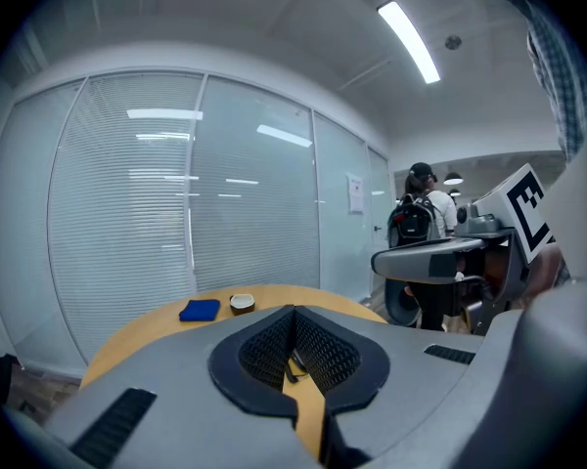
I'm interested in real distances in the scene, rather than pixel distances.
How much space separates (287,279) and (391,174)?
110.07 inches

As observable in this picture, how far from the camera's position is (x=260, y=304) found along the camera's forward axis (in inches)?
24.52

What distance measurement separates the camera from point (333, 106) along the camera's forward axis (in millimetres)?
1491

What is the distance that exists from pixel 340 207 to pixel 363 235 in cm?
58.3

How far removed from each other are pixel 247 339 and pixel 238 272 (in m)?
0.98

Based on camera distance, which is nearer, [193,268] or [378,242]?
[193,268]

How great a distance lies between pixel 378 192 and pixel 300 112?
1.62m

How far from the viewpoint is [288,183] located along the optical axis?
116.3 centimetres

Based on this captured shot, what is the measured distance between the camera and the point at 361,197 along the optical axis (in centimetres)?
179.8

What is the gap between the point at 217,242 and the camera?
875mm

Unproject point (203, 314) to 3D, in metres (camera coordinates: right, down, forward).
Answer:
(-0.343, 0.309, 0.475)

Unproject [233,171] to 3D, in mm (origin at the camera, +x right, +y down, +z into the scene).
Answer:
(-406, -430, 912)

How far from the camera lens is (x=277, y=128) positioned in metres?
1.09

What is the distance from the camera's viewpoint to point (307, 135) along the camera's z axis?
1.27 m

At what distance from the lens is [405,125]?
2079 millimetres

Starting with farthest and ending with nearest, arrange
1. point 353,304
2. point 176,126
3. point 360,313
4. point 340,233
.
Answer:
point 340,233 → point 176,126 → point 353,304 → point 360,313

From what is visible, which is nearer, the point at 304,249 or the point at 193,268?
the point at 193,268

